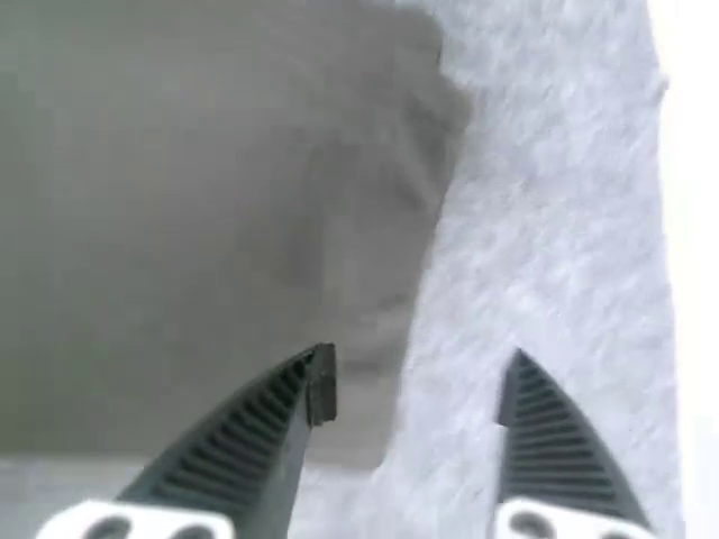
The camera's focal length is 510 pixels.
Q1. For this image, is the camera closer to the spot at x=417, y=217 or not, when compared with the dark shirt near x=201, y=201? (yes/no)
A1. No.

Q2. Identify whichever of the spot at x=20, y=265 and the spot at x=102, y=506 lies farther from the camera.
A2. The spot at x=20, y=265.

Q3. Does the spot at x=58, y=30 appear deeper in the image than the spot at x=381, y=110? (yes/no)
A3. No.

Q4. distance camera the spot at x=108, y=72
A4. Roughly 6.6 in.

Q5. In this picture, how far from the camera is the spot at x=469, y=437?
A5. Roughly 9.0 in.

